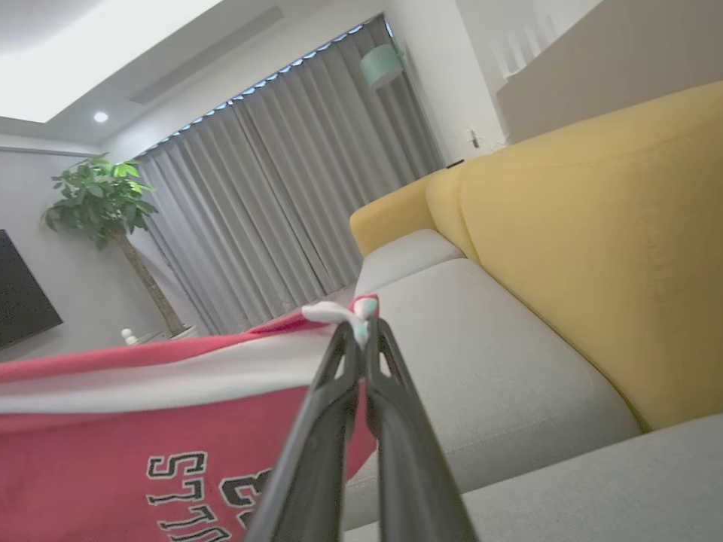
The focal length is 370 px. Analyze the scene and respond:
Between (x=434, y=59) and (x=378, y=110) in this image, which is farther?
(x=378, y=110)

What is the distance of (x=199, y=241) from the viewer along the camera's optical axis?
12.120 feet

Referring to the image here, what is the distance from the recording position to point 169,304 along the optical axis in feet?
10.69

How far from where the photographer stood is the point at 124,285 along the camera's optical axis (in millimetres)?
3089

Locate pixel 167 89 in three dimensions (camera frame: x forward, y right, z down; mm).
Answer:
(3296, -1677, -1571)

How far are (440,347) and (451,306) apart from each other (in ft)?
0.81

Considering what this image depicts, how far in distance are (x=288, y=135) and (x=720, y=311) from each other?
3462 millimetres

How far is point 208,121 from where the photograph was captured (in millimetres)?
3489

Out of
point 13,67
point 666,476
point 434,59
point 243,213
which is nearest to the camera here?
point 666,476

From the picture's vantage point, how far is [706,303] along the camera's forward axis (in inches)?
16.67

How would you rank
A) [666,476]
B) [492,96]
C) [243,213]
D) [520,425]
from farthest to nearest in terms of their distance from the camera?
[243,213] > [492,96] > [520,425] > [666,476]

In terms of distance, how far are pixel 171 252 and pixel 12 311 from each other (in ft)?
5.50

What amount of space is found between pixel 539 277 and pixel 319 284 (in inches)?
118.36

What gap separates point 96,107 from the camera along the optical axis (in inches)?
117.50

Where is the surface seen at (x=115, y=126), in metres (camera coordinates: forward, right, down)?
(3.439, -2.244, -1.316)

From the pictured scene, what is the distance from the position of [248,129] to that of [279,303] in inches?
65.17

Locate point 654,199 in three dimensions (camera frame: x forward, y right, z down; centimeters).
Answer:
(42.3, 33.2, -8.1)

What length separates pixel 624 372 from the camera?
54.0cm

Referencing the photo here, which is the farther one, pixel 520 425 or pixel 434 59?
pixel 434 59

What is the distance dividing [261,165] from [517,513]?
11.666ft

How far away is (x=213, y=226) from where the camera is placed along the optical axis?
366.0 centimetres

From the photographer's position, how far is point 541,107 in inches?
49.05

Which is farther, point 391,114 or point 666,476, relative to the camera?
point 391,114
